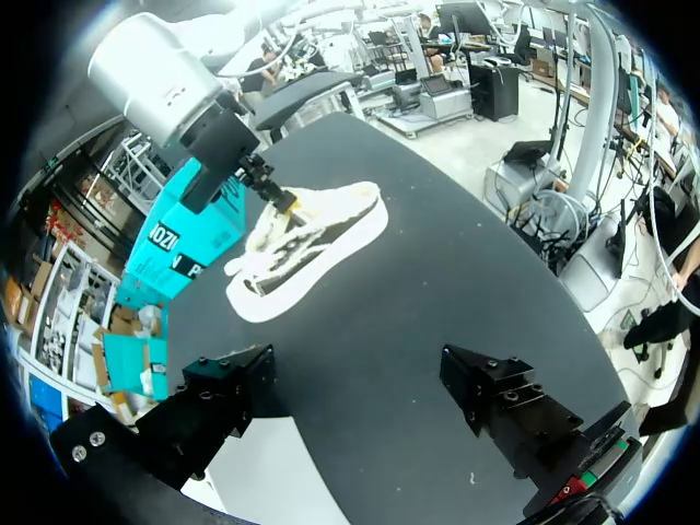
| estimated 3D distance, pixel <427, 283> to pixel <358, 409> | 162 millimeters. |
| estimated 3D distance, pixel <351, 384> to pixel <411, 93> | 2525 millimeters. |
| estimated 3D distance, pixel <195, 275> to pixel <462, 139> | 1926 millimeters. |
